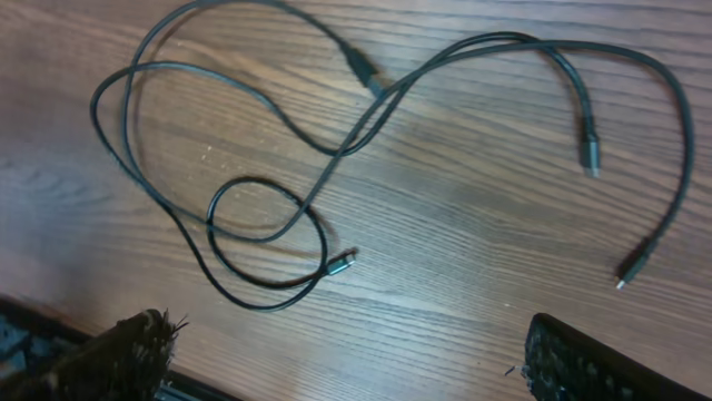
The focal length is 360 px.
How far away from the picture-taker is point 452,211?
28.2 cm

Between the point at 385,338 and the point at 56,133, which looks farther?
the point at 56,133

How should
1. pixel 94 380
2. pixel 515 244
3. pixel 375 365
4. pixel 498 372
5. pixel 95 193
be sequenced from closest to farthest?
pixel 94 380 < pixel 515 244 < pixel 498 372 < pixel 375 365 < pixel 95 193

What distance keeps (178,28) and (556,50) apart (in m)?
0.29

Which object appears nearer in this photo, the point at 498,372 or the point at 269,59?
the point at 269,59

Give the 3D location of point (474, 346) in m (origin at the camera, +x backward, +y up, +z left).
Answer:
(-0.314, -0.129, -0.106)

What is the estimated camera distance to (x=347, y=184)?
0.30 metres

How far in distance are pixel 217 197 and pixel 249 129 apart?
7.5 centimetres

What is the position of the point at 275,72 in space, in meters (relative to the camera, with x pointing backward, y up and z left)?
(-0.286, 0.100, 0.062)

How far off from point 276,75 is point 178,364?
35.7 centimetres

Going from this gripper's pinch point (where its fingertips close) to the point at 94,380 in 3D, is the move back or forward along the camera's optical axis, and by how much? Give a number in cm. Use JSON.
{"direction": "back", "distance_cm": 2.9}

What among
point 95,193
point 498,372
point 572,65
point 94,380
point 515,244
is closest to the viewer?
point 94,380

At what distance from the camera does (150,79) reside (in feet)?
1.04

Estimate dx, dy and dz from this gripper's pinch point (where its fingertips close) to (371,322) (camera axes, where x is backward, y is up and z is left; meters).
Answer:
(-0.240, -0.080, -0.017)

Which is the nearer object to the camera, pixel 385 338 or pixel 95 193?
pixel 385 338

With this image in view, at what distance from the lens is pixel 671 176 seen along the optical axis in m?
0.24

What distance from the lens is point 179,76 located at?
12.15 inches

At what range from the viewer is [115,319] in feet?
1.41

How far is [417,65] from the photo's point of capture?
0.843ft

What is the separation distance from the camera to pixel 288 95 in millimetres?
289

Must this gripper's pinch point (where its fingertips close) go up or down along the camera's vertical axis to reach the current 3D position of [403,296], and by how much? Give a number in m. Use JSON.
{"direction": "down", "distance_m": 0.051}

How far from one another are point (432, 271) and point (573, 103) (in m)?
0.16

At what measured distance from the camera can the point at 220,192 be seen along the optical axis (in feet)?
1.08

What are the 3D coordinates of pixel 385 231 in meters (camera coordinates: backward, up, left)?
(-0.302, -0.027, -0.027)

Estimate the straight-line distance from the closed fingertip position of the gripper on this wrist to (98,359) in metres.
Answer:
0.06

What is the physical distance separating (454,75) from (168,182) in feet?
0.90

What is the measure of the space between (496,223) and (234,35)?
0.25 metres
